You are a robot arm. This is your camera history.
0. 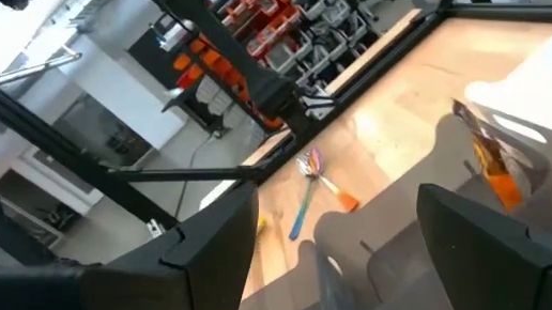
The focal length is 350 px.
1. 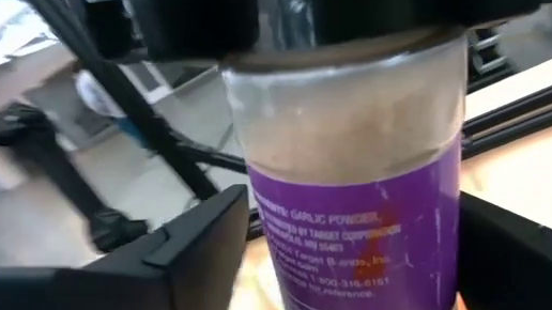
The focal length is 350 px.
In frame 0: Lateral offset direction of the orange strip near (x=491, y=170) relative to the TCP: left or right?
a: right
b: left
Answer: a
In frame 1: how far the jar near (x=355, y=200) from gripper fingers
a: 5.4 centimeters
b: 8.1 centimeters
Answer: a
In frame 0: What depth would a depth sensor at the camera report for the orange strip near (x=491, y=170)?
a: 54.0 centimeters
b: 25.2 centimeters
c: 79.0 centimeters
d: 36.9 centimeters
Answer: b
